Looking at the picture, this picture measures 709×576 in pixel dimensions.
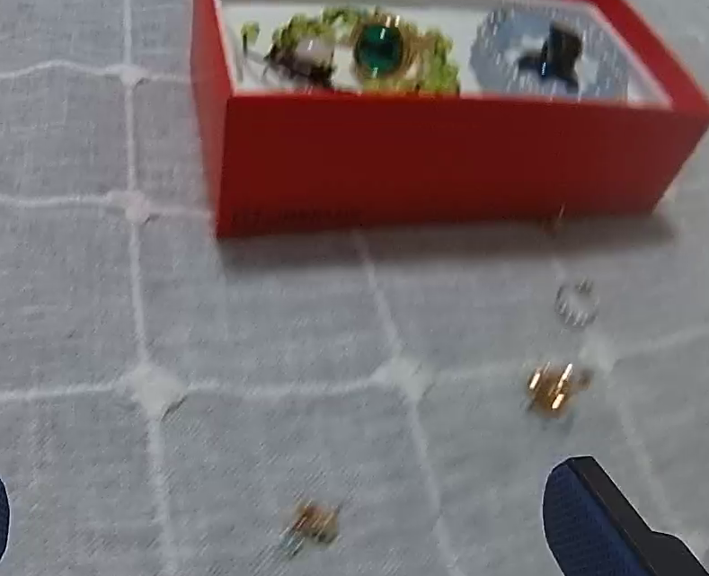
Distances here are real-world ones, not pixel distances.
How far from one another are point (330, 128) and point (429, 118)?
0.029 m

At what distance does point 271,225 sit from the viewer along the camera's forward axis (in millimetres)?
199

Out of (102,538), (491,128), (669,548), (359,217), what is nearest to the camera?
(669,548)

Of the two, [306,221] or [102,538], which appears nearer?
[102,538]

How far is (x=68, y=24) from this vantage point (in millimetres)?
245

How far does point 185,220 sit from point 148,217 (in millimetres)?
12

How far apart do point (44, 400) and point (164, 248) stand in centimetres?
6.0

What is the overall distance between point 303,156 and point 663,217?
0.528ft

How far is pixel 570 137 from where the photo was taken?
20.0cm

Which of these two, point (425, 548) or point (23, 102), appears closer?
point (425, 548)

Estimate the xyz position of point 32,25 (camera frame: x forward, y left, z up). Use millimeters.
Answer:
(240, 136, 113)

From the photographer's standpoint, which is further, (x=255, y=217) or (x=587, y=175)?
(x=587, y=175)

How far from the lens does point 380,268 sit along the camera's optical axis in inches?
8.01

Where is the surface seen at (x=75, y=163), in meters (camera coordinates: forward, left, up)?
(0.200, 0.092, 0.041)

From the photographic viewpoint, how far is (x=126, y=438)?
0.151 metres

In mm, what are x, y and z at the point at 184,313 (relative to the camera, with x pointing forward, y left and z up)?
(177, 47, -7)

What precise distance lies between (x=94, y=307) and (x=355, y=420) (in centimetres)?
7.8

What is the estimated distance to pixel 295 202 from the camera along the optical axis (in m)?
0.194

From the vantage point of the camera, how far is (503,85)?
0.212 meters

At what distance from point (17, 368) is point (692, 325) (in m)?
0.222

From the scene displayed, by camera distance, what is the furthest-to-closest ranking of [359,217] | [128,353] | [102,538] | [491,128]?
[359,217] > [491,128] > [128,353] > [102,538]

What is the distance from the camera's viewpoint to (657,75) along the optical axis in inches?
9.18

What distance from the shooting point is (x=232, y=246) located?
0.196 metres
